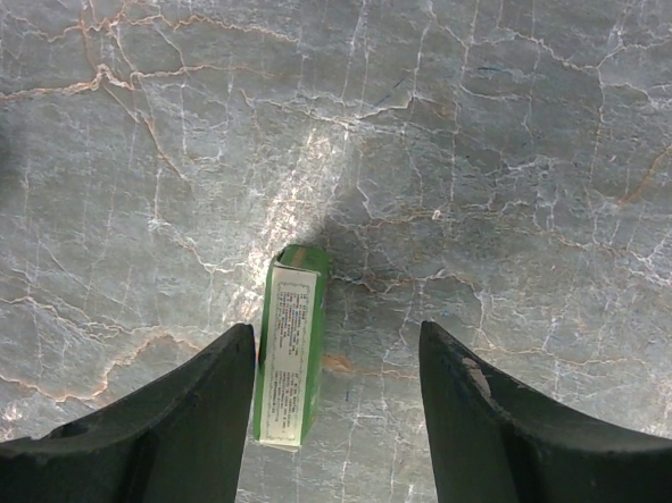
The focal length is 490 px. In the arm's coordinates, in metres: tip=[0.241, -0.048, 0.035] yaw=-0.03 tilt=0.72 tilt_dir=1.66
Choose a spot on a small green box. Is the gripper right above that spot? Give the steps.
Small green box: pixel (291, 335)
Going straight down, the gripper lands at: (343, 312)
Offset right in the picture ≈ -0.012 m
Offset up in the picture ≈ 0.002 m
Picture right, in the arm's axes = (cos(yaw), sin(yaw)) = (cos(-0.03), sin(-0.03)) = (1.000, -0.030)
Picture up, in the arm's axes = (-sin(yaw), cos(yaw)) = (0.030, 1.000)
Move = offset right × picture right + offset up × picture up = -0.012 × (1.000, -0.030) + 0.002 × (0.030, 1.000) = (-0.012, 0.002) m
New position = tip + move = (0.241, -0.048) + (-0.012, 0.002) = (0.229, -0.046) m
Distance to move = √((-0.012)² + 0.002²) = 0.012 m
Lined up (within 0.02 m)? 0.012 < 0.02, so yes
